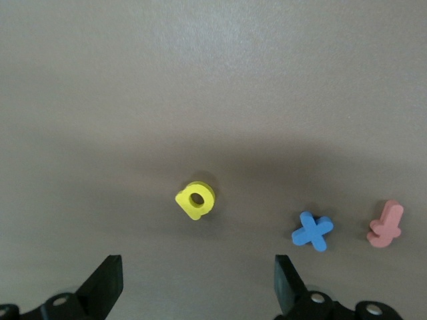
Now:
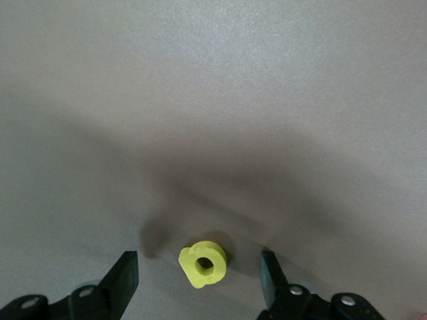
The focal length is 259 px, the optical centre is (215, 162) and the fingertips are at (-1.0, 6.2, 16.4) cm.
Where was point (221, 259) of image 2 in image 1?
[209, 193]
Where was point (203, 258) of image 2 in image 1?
[194, 194]
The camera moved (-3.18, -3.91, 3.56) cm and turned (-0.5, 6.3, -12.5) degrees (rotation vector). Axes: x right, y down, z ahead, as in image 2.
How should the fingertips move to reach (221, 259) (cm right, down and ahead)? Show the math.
In image 1: (209, 193)
Lens distortion: small
Corrected for the turn = (209, 193) rotated by (0.5, -6.3, 12.5) degrees = (174, 186)
Parallax in y = 186 − 259 = -73 px
Pixels from centre = 186 − 162 = 24 px
Depth = (focal length × move down − pixels from centre × move ahead) ÷ parallax = (259 × (-3.91) − 24 × 3.56) ÷ (-73) = (-1012.69 − 85.44) ÷ (-73) = -1098.13 ÷ (-73) = 15.0 cm
Right of the camera = (x − centre x) × depth ÷ focal length = (221 − 215) × 15.0 ÷ 259 = 0.3 cm
Down from the camera = (y − centre y) × depth ÷ focal length = (259 − 162) × 15.0 ÷ 259 = 5.6 cm
Offset = (right, down, depth) − fingertips = (0.3, 5.6, 15.0) − (-1.0, 6.2, 16.4) = (1.3, -0.6, -1.4) cm
Between the fingers? yes
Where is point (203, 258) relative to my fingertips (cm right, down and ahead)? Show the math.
In image 1: (194, 194)
Lens distortion: small
Corrected for the turn = (194, 194) rotated by (0.5, -6.3, 12.5) degrees = (159, 184)
Parallax in y = 184 − 258 = -74 px
Pixels from centre = 184 − 162 = 22 px
Depth = (focal length × move down − pixels from centre × move ahead) ÷ parallax = (259 × (-3.91) − 22 × 3.56) ÷ (-74) = (-1012.69 − 78.32) ÷ (-74) = -1091.01 ÷ (-74) = 14.7 cm
Right of the camera = (x − centre x) × depth ÷ focal length = (203 − 215) × 14.7 ÷ 259 = -0.7 cm
Down from the camera = (y − centre y) × depth ÷ focal length = (258 − 162) × 14.7 ÷ 259 = 5.4 cm
Offset = (right, down, depth) − fingertips = (-0.7, 5.4, 14.7) − (-1.0, 6.2, 16.4) = (0.3, -0.8, -1.7) cm
Between the fingers? yes
